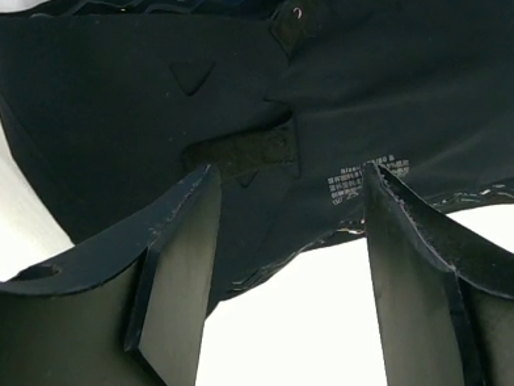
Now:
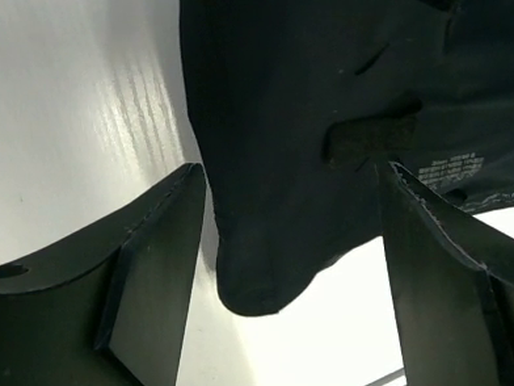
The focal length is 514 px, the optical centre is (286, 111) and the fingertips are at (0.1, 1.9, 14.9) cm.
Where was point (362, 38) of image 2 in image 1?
[175, 61]
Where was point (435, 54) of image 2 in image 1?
[281, 63]
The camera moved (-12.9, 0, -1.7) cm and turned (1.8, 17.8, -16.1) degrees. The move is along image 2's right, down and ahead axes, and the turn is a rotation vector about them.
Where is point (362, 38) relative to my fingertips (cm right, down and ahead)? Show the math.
Same point in image 1: (175, 61)
Lens distortion: small
With the camera's turn undone = (175, 61) rotated by (-1.8, -17.8, 16.1) degrees = (12, 16)
Disparity in x = 12 - 362 = -350 px
Pixels from centre = 12 - 286 = -274 px
Depth = (focal length * move right - pixels from centre * move ahead) / disparity = (514 * (-12.9) - (-274) * (-1.7)) / (-350) = (-6630.6 - 465.8) / (-350) = -7096.4 / (-350) = 20.3 cm
Right of the camera = (x - centre x) * depth / focal length = (362 - 286) * 20.3 / 514 = 3.0 cm
Down from the camera = (y - centre y) * depth / focal length = (38 - 111) * 20.3 / 514 = -2.9 cm
From the fingertips = (right, down, depth) - fingertips = (3.0, -2.9, 20.3) - (0.1, 1.9, 14.9) = (2.9, -4.8, 5.4) cm
Would the fingertips close on that exact spot? no
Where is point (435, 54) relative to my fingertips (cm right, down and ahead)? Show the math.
Same point in image 1: (281, 63)
Lens distortion: small
With the camera's turn undone = (281, 63) rotated by (-1.8, -17.8, 16.1) degrees = (130, 55)
Disparity in x = 130 - 435 = -305 px
Pixels from centre = 130 - 286 = -156 px
Depth = (focal length * move right - pixels from centre * move ahead) / disparity = (514 * (-12.9) - (-156) * (-1.7)) / (-305) = (-6630.6 - 265.2) / (-305) = -6895.8 / (-305) = 22.6 cm
Right of the camera = (x - centre x) * depth / focal length = (435 - 286) * 22.6 / 514 = 6.6 cm
Down from the camera = (y - centre y) * depth / focal length = (54 - 111) * 22.6 / 514 = -2.5 cm
From the fingertips = (right, down, depth) - fingertips = (6.6, -2.5, 22.6) - (0.1, 1.9, 14.9) = (6.5, -4.4, 7.7) cm
Would the fingertips close on that exact spot? no
